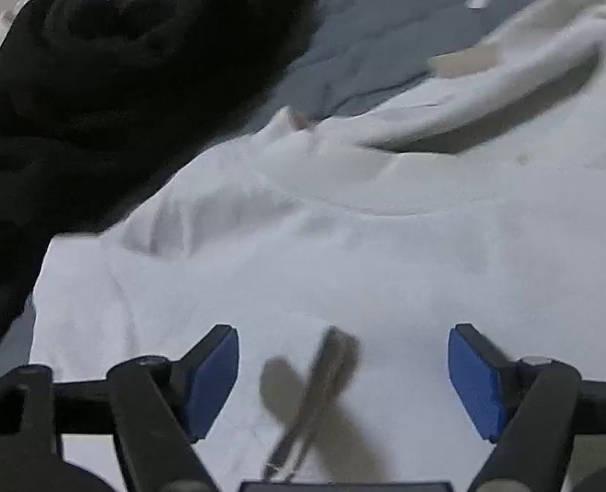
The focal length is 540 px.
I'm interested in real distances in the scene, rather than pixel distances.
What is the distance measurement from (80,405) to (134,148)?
27.4cm

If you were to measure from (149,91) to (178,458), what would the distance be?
0.955 feet

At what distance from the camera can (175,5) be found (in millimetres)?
303

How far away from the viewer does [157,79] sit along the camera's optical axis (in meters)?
0.32

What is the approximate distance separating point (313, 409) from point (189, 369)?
7.0cm

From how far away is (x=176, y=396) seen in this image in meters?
0.10

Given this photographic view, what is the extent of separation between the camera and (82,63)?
32.3 centimetres

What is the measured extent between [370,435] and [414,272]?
55 millimetres

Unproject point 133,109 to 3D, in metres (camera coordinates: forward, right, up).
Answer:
(0.329, -0.110, 0.086)

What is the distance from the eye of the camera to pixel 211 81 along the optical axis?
315 millimetres

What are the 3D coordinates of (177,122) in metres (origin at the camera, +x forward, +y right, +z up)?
(0.328, -0.079, 0.076)

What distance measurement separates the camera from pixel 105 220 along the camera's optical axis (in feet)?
1.23

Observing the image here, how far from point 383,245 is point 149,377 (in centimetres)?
11.2

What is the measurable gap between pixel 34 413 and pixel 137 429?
0.02m

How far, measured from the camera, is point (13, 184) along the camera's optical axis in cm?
36.0

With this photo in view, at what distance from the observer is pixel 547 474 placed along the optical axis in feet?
0.20

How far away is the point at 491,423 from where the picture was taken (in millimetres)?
98

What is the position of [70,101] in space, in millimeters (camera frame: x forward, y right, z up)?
(337, -160, 95)
